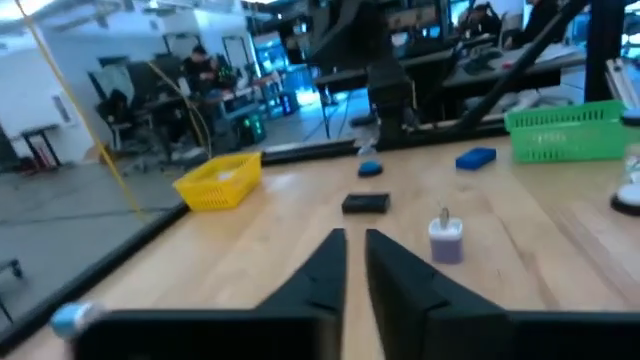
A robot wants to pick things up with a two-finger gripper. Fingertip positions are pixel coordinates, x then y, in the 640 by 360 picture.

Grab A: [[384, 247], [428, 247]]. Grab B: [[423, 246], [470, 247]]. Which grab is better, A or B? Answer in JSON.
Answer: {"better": "B", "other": "finger_hits_object"}

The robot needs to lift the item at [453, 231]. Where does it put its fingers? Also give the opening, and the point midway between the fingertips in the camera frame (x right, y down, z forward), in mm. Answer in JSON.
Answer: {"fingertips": [[420, 243], [474, 244]], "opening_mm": 51, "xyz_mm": [122, 60, 318]}

